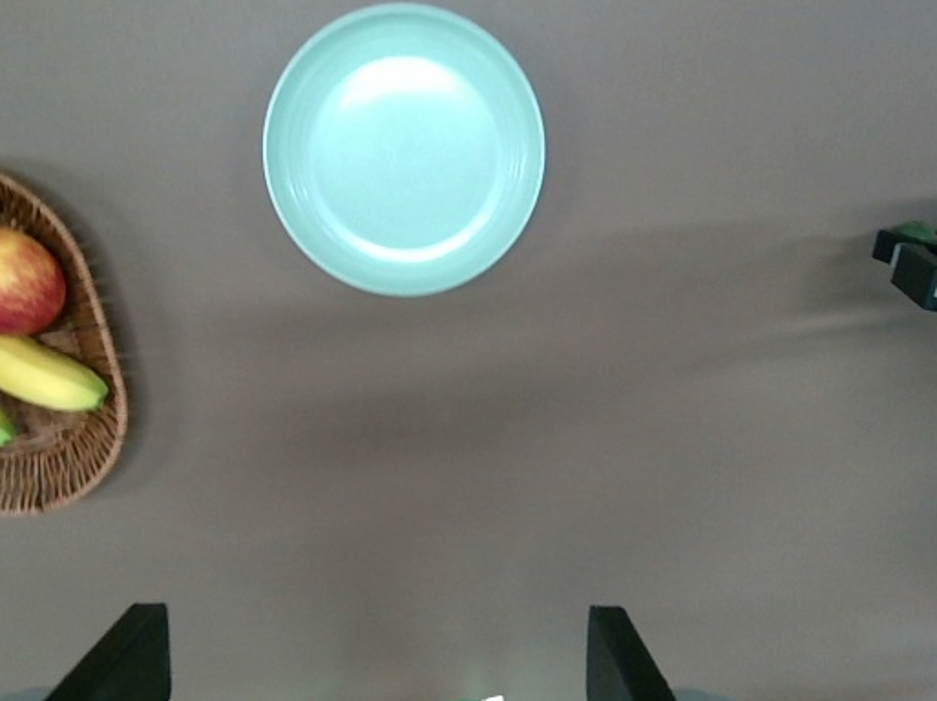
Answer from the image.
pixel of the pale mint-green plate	[404, 146]
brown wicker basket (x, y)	[64, 437]
